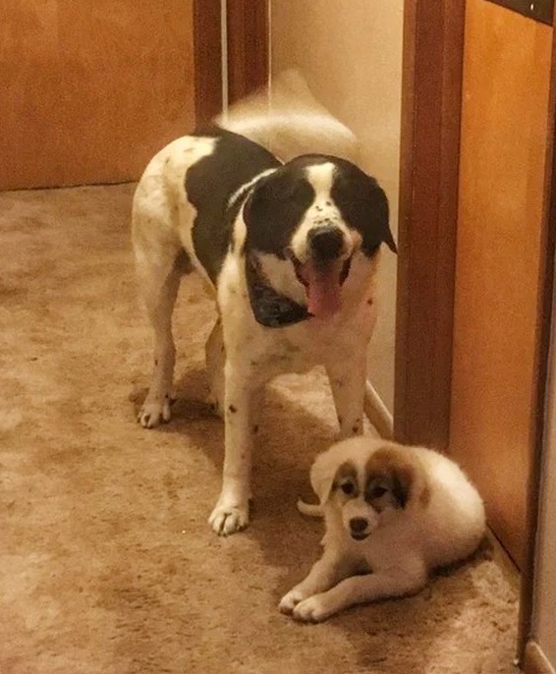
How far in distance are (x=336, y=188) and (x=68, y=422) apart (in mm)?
1108

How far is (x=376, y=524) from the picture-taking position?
85.7 inches

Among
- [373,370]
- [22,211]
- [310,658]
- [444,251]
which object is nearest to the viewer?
[310,658]

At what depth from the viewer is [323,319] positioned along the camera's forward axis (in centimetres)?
244

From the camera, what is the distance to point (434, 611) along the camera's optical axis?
7.47 feet

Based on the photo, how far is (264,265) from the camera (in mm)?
2404

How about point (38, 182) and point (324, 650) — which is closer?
point (324, 650)

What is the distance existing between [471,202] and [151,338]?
135 cm

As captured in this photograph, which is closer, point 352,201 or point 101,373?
point 352,201

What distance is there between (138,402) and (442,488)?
3.71ft

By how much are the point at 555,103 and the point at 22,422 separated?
1.76 meters

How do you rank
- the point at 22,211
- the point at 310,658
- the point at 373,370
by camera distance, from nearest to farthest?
the point at 310,658, the point at 373,370, the point at 22,211

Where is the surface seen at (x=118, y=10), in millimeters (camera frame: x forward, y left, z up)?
(4899, 625, 1279)

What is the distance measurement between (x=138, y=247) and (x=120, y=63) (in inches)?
83.9

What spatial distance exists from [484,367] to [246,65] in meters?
2.52

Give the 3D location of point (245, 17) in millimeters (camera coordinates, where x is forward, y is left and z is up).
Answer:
(4693, 123, 1201)

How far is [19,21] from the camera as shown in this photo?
190 inches

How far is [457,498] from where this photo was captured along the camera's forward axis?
2.35 meters

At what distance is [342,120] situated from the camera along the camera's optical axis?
3.28 m

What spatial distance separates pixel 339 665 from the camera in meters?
2.12

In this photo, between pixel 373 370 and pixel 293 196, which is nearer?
pixel 293 196

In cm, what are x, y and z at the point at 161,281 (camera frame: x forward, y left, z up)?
(302, 28, 13)

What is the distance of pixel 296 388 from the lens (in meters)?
3.28
